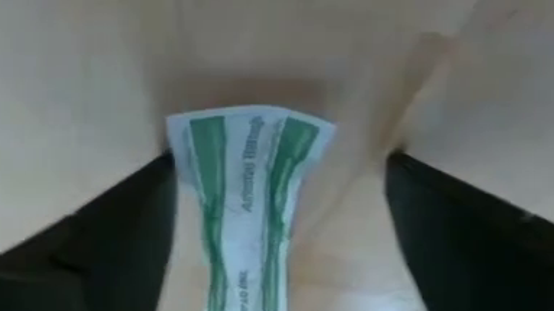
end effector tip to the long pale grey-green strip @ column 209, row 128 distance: 28 mm
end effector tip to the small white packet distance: 21 mm
